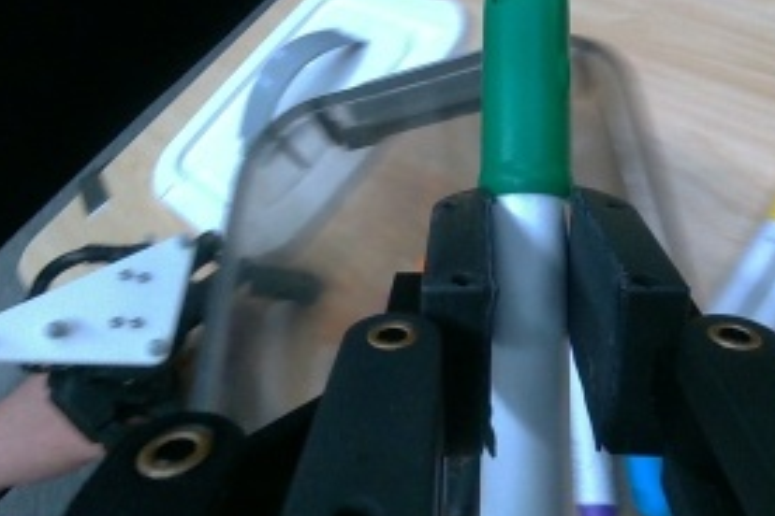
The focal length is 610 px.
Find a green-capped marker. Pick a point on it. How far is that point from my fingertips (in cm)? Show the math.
Where the fingertips would meet: at (516, 251), depth ≈ 11.2 cm
Green-capped marker: at (523, 60), depth ≈ 12.4 cm
Forward = object depth − fingertip depth = 12.4 − 11.2 = 1.2 cm
Right of the fingertips ≈ 0.3 cm
Down from the fingertips ≈ -3.8 cm
Distance = √(forward² + right² + down²) = √(1.2² + 0.3² + (-3.8)²) = 4.0 cm
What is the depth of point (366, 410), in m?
0.061
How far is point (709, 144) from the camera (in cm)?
33.7
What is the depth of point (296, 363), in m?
0.354
